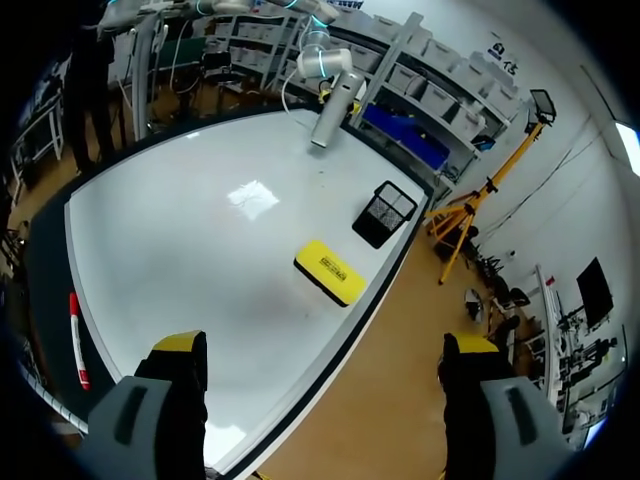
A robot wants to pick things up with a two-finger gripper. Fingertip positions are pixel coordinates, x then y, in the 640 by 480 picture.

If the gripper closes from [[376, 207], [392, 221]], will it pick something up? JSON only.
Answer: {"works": false, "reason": "too_narrow"}

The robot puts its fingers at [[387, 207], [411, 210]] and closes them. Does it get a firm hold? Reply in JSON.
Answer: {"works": true}

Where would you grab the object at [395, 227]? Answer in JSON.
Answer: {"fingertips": [[371, 192], [407, 223]]}

